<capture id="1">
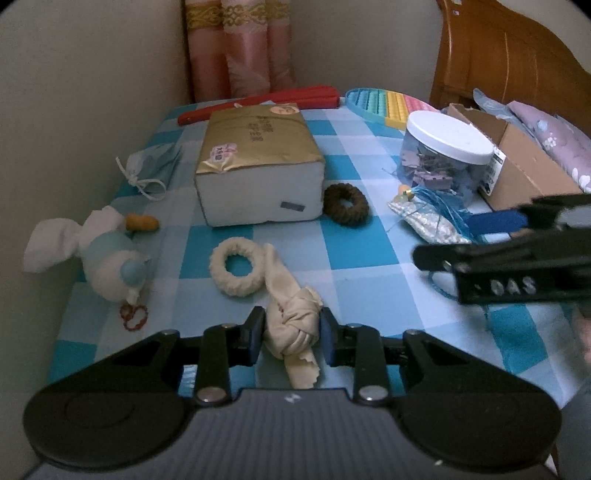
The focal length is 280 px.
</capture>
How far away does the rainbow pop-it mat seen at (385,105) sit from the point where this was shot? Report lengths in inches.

16.5 inches

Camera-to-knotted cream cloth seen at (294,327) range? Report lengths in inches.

5.1 inches

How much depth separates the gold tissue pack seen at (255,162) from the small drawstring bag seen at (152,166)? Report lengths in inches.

2.4 inches

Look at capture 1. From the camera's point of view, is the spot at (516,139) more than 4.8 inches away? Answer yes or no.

yes

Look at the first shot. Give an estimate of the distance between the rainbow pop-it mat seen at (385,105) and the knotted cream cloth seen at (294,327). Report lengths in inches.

17.2 inches

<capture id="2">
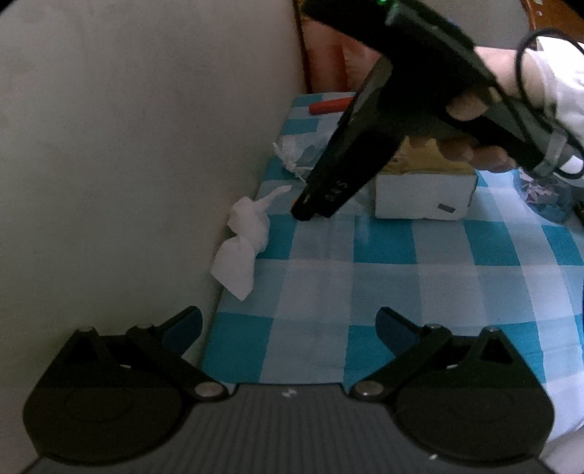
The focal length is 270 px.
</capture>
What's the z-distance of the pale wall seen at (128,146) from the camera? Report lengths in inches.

4.5 inches

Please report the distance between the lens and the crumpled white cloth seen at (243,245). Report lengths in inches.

8.4 inches

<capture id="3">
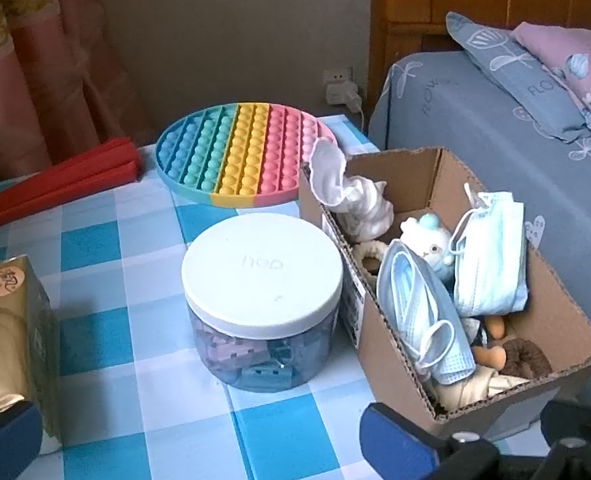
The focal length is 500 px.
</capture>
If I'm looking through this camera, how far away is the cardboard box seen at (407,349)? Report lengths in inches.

10.5 inches

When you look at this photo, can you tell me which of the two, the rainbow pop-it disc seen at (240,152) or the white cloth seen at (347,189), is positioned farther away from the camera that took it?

the rainbow pop-it disc

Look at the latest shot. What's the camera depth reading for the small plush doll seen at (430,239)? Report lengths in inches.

13.3 inches

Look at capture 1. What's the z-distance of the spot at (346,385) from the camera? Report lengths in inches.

5.1 inches

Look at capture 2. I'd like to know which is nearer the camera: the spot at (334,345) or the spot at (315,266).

the spot at (334,345)

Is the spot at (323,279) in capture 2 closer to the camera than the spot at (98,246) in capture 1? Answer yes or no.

no

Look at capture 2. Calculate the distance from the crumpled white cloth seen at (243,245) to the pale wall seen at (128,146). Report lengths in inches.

4.7 inches

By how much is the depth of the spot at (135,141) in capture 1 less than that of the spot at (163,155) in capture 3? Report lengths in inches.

7.5 inches

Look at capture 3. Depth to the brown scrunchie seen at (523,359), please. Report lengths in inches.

11.7 inches

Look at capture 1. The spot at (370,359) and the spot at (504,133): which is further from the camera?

the spot at (504,133)

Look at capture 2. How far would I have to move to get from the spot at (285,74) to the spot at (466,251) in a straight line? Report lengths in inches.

15.4 inches

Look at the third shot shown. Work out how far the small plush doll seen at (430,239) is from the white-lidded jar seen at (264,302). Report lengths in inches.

5.5 inches

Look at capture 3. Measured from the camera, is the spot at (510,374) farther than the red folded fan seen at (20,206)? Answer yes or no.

no

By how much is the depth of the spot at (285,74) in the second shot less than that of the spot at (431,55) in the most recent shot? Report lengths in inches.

27.2 inches

